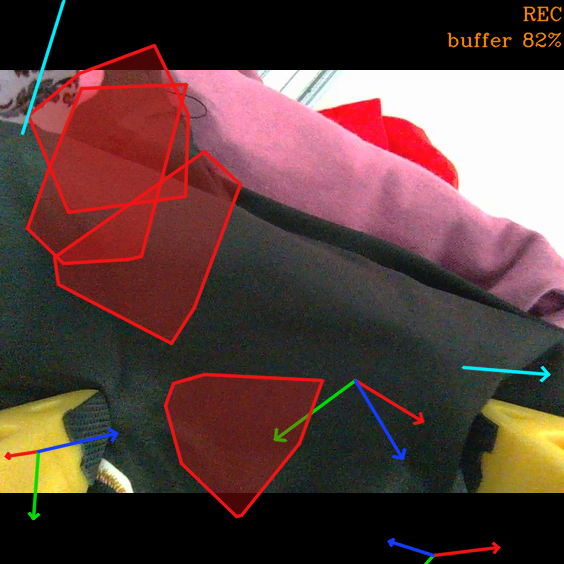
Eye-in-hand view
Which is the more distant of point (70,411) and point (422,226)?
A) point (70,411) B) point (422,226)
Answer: B
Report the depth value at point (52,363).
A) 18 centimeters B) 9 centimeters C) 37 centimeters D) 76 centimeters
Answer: B
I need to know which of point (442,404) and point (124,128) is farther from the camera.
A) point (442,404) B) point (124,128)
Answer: B
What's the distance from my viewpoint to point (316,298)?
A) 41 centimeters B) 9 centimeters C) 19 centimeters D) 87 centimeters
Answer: B
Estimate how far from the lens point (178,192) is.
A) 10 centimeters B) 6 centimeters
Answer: A
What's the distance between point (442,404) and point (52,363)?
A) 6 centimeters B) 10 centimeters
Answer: B
